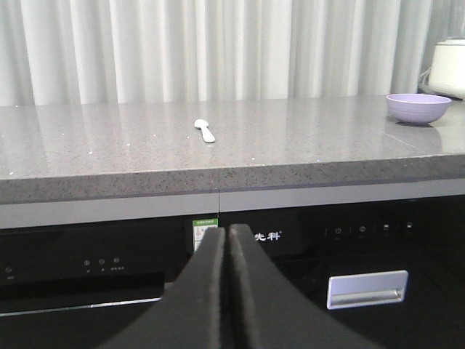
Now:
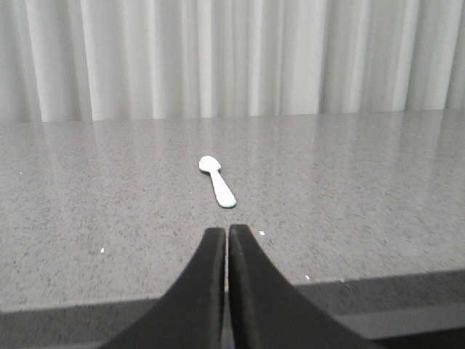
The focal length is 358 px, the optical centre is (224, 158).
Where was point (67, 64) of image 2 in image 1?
[100, 61]
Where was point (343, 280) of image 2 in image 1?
[264, 165]
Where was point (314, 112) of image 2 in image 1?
[285, 97]
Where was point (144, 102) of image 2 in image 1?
[156, 90]
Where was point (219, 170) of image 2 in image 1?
[207, 126]
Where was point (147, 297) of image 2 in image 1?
[164, 170]
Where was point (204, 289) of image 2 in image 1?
on the gripper
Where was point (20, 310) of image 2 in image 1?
[103, 173]
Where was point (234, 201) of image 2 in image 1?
[214, 140]
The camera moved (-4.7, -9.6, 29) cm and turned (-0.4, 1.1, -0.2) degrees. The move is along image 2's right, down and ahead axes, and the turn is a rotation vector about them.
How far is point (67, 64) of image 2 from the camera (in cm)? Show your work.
Match in image 1: (100, 61)
Lens distortion: small
Without the rotation = (100, 61) rotated by (0.4, -1.1, 0.2) degrees = (92, 57)
Shift in x = 92 - 67 = 25 px
Pixels from centre = 92 - 224 = -132 px
Depth = (focal length * move right - pixels from centre * move ahead) / shift = (358 * (-4.7) - (-132) * 29) / 25 = (-1682.6 - (-3828)) / 25 = 2145.4 / 25 = 85.8 cm
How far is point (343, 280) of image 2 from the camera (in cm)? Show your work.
Match in image 1: (264, 165)
Lens distortion: small
Without the rotation = (264, 165) rotated by (0.4, -1.1, 0.2) degrees = (257, 163)
Shift in y = 163 - 280 = -117 px
Pixels from centre = 163 - 158 = 5 px
Depth = (focal length * move down - pixels from centre * move ahead) / shift = (358 * (-9.6) - 5 * 29) / (-117) = (-3436.8 - 145) / (-117) = -3581.8 / (-117) = 30.6 cm
